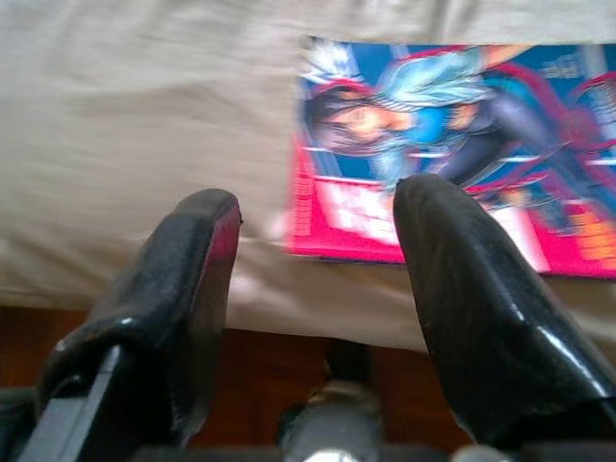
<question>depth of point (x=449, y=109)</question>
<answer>Approx. 25.7 cm</answer>
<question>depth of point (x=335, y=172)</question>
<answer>Approx. 25.7 cm</answer>
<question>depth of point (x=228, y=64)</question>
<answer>Approx. 27.6 cm</answer>
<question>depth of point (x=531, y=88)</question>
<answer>Approx. 25.5 cm</answer>
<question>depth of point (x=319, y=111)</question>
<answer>Approx. 26.5 cm</answer>
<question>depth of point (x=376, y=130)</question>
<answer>Approx. 26.0 cm</answer>
